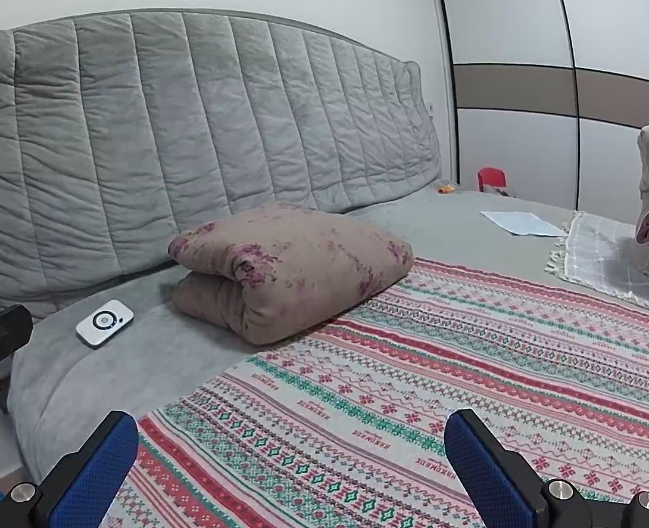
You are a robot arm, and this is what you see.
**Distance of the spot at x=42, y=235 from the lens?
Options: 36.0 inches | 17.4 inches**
17.4 inches

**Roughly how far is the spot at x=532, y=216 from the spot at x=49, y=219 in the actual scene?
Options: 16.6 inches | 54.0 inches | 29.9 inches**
54.0 inches

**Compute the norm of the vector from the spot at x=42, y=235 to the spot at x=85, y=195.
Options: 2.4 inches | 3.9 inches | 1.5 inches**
3.9 inches

